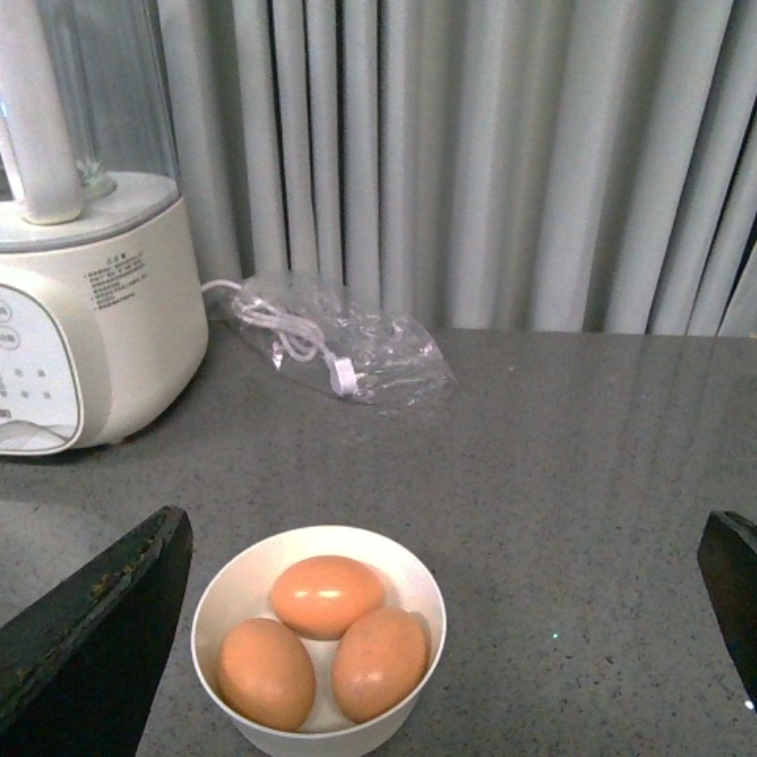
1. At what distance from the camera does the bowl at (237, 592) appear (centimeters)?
around 32.1 centimetres
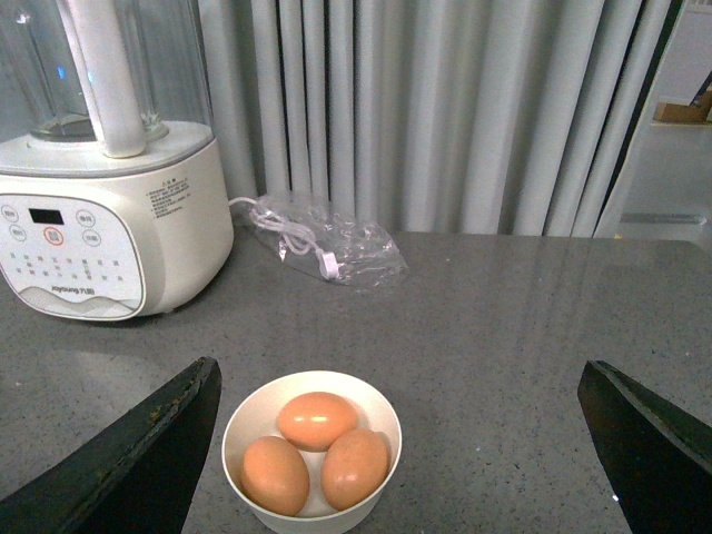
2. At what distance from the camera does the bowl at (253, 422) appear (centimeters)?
around 31.9 centimetres
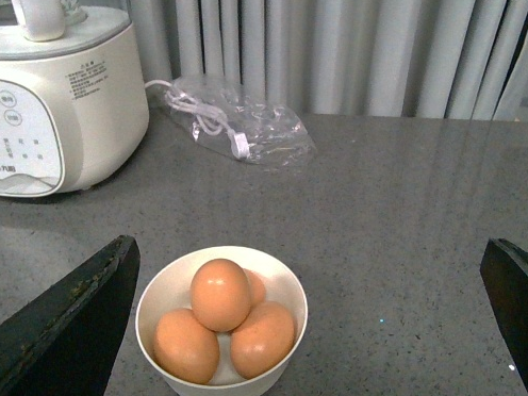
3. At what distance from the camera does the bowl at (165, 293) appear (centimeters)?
around 31.9 centimetres
